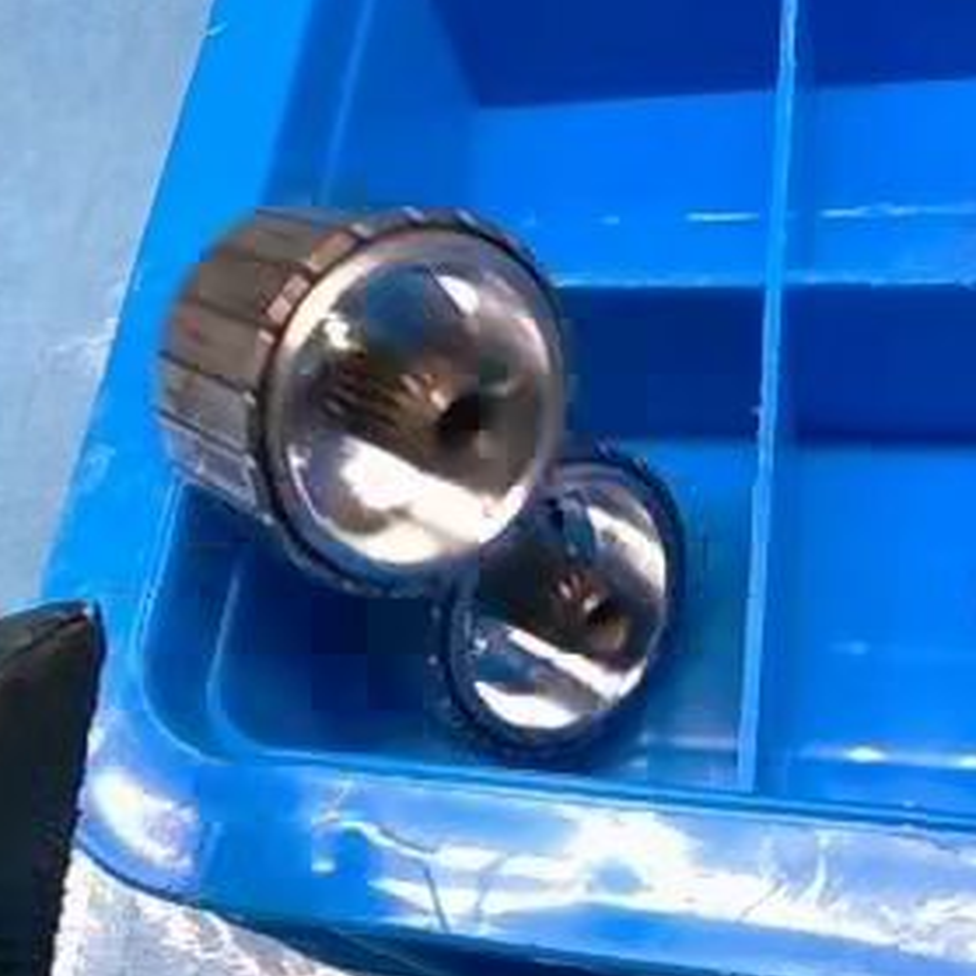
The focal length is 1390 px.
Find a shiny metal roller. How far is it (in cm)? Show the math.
Location: (358, 362)
Opposite edges: (159, 402), (564, 402)
Size in pixels = 564 - 159 = 405 px
Actual size: about 3.5 cm
Depth = focal length * actual size / size in pixels = 1390 * 3.5 / 405 = 12.0 cm
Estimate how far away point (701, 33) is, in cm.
18.3
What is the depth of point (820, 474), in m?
0.164
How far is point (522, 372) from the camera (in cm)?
12.0
